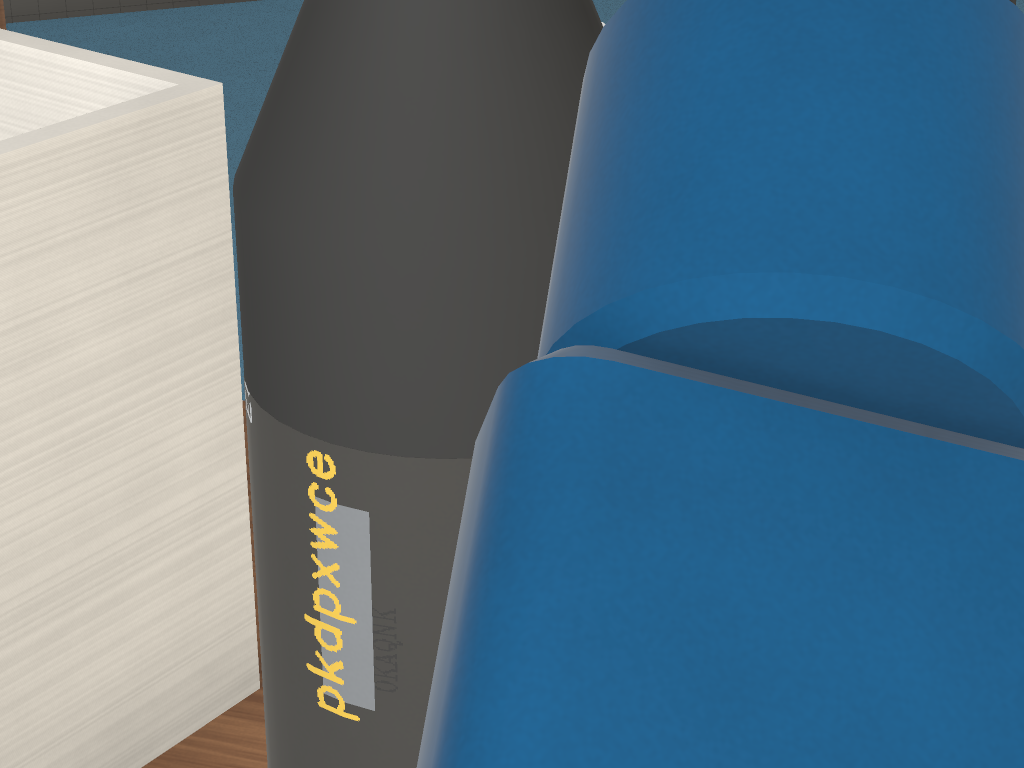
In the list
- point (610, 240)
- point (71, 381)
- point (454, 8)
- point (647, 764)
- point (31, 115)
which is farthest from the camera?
point (31, 115)

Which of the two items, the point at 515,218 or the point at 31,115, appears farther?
the point at 31,115

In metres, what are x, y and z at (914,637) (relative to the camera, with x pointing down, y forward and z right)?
(0.023, 0.168, 0.036)

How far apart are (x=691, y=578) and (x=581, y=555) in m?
0.010

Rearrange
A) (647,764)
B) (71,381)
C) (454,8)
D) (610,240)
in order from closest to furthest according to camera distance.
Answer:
1. (647,764)
2. (610,240)
3. (454,8)
4. (71,381)

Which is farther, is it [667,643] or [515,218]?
[515,218]

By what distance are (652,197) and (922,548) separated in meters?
0.043

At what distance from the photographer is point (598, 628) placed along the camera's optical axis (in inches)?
6.36

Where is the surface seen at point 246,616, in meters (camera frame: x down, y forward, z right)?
(0.062, 0.497, -0.071)

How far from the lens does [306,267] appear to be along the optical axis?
304 millimetres

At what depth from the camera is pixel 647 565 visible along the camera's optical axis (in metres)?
0.166

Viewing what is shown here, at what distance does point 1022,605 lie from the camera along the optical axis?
0.172m

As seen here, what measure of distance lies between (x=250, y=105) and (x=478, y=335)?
2.893 meters

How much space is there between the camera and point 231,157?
2884 mm

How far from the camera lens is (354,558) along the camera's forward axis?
1.062ft

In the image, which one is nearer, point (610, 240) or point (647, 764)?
point (647, 764)

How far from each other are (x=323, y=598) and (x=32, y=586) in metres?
0.125

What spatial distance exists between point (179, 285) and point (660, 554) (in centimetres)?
29.4

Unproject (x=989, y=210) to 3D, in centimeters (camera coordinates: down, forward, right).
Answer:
(-1.7, 18.1, 4.6)

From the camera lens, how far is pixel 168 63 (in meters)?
3.349

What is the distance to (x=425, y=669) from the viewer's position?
0.330 metres

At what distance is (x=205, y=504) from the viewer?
1.546 ft

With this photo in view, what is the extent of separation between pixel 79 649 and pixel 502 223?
203 mm
